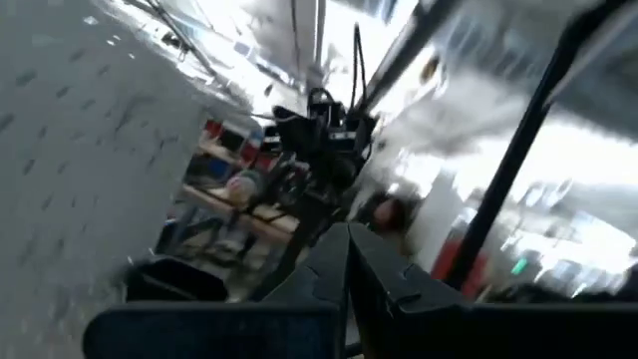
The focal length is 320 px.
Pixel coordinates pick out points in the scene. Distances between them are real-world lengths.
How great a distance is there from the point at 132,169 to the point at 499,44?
2620 mm

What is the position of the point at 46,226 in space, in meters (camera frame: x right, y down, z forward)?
(-0.194, 0.032, 0.225)

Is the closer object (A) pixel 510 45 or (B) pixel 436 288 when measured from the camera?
(B) pixel 436 288

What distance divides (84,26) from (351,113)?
1.128 feet

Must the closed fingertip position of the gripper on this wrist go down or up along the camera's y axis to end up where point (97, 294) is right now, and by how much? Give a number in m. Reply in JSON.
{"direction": "down", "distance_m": 0.098}

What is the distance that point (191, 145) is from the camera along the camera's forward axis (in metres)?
0.450

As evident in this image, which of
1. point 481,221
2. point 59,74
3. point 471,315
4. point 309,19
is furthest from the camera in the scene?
point 309,19

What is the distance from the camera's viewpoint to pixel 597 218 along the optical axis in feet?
9.737

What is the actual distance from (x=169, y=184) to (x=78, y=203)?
169mm

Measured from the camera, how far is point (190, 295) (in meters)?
0.384

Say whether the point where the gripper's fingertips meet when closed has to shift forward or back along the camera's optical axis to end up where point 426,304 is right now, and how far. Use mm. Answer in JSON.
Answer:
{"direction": "back", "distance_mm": 53}

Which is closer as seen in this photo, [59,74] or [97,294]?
[59,74]

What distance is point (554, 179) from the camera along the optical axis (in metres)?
2.928

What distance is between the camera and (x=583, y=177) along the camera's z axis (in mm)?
2850

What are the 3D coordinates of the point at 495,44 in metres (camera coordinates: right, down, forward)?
(1.248, -0.983, 2.284)

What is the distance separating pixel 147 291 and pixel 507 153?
77.6cm

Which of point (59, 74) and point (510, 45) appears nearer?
point (59, 74)

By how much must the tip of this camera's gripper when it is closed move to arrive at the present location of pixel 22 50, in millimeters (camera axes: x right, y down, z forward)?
(-167, -88, 58)

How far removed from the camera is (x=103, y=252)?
31.3 cm

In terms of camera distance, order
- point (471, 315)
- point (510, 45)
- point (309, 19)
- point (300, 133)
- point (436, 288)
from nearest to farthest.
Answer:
point (471, 315) < point (436, 288) < point (300, 133) < point (510, 45) < point (309, 19)

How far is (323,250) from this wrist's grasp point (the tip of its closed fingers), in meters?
0.030

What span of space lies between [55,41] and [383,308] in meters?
0.228

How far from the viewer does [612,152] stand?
2.685 m

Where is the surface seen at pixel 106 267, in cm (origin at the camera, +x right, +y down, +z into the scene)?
(-22.2, 8.8, 33.0)

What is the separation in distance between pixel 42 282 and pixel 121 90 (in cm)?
15.9

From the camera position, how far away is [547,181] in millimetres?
2955

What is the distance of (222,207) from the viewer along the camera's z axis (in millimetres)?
2056
